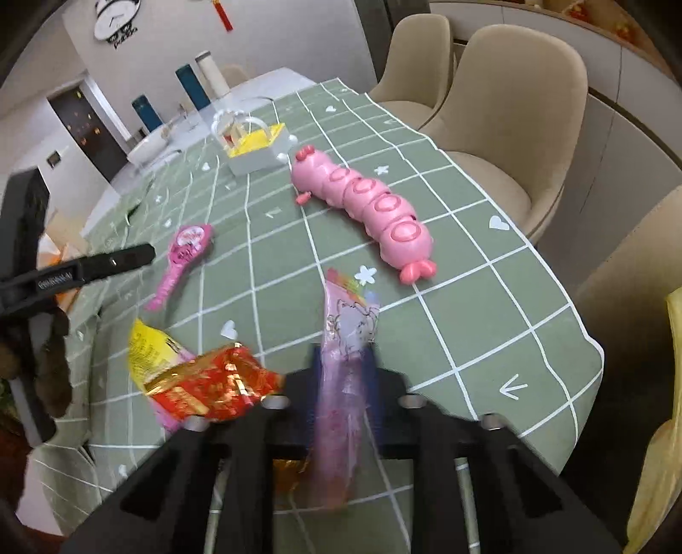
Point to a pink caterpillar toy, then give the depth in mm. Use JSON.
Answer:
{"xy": [367, 209], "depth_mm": 159}

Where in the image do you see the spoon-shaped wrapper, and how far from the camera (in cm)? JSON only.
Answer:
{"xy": [181, 256], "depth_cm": 20.1}

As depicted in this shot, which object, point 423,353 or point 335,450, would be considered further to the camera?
point 423,353

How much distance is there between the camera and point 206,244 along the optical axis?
20.2 cm

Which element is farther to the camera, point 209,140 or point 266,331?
point 209,140

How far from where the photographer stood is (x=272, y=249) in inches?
7.64

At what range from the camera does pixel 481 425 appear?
0.213 feet

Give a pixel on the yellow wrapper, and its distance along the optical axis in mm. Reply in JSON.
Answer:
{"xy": [147, 347], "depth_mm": 154}

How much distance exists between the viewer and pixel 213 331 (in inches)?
6.71

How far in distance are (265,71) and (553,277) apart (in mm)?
1964

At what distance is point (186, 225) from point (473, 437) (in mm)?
309

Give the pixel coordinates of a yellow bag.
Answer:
(665, 426)

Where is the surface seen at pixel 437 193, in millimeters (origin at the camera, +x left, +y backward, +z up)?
(-72, -181, 70)

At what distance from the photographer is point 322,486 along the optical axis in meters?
0.099

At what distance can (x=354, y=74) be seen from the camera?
1.454 m

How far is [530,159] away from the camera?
491 millimetres

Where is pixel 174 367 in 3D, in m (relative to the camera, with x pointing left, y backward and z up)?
(0.107, -0.138, -0.051)

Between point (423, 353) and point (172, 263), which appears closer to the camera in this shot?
point (423, 353)

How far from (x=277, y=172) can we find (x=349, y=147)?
0.079m

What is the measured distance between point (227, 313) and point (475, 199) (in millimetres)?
199

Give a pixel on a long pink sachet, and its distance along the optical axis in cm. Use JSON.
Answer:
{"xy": [348, 341], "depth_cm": 12.2}

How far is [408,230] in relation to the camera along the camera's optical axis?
0.139 meters
